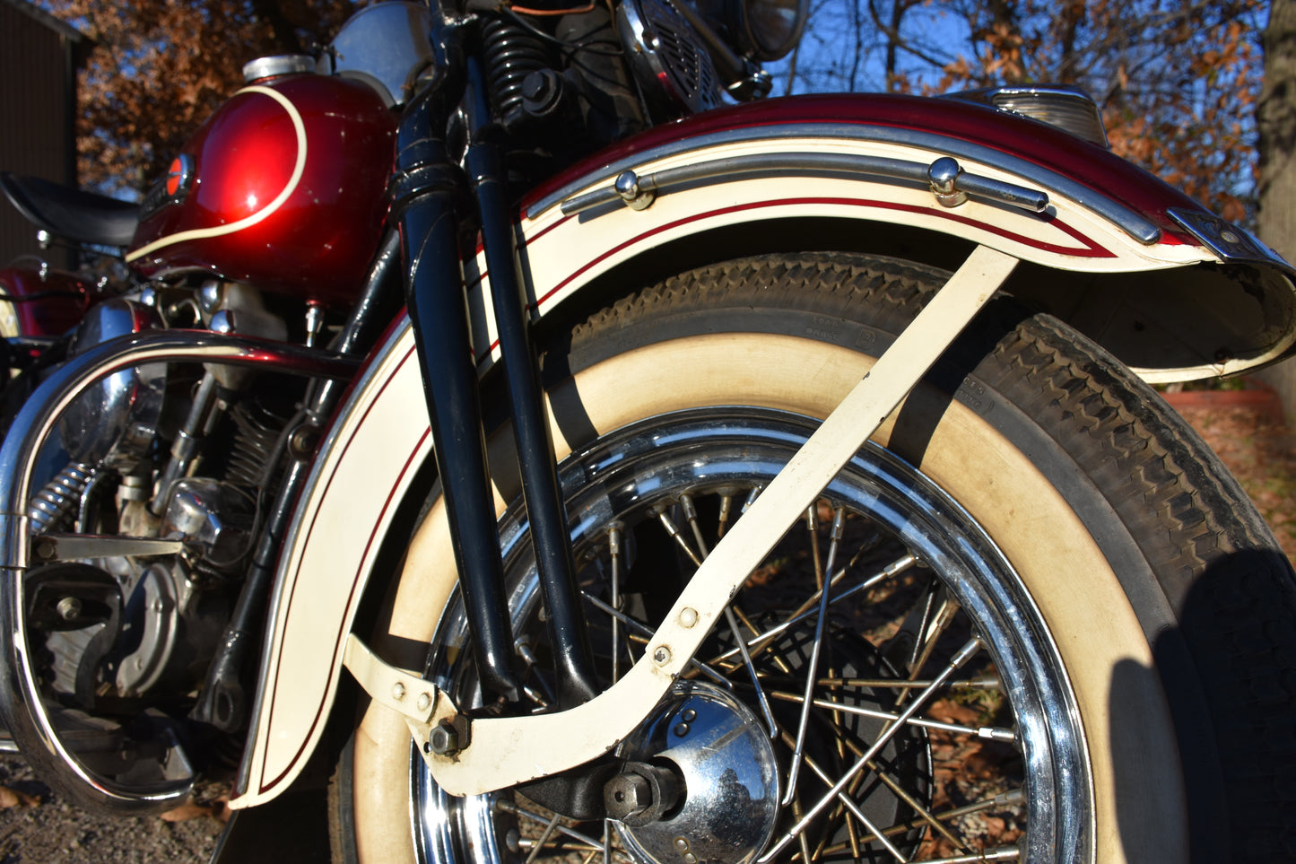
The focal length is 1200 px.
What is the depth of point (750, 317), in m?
0.67
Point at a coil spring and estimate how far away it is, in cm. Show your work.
Position in the image: (511, 63)
Edge pixels: (508, 117), (511, 21)
Size in pixels = sqrt((511 - 508)^2 + (117 - 21)^2) = 96 px
Real size ≈ 6.7 cm
Depth = focal length * real size / size in pixels = 1200 * 6.7 / 96 = 83.8 cm
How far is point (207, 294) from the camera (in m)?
0.98
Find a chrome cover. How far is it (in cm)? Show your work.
Position in the image: (117, 395)
Edge pixels: (108, 465), (123, 299)
Size in pixels = sqrt((123 - 108)^2 + (465 - 299)^2) = 167 px
Real size ≈ 13.9 cm
Depth = focal length * real size / size in pixels = 1200 * 13.9 / 167 = 99.9 cm
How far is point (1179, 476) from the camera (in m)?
0.56
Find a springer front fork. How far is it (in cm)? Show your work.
Position in the image: (474, 514)
Edge pixels: (480, 73), (562, 809)
Size in pixels = sqrt((562 - 480)^2 + (809 - 73)^2) = 741 px
Real size ≈ 40.5 cm
Depth = focal length * real size / size in pixels = 1200 * 40.5 / 741 = 65.6 cm
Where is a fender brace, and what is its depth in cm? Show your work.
Position in the image: (702, 594)
Edge pixels: (443, 786), (1013, 262)
Size in pixels = sqrt((1013 - 443)^2 + (786 - 262)^2) = 774 px
Real size ≈ 38.9 cm
Depth = focal length * real size / size in pixels = 1200 * 38.9 / 774 = 60.3 cm
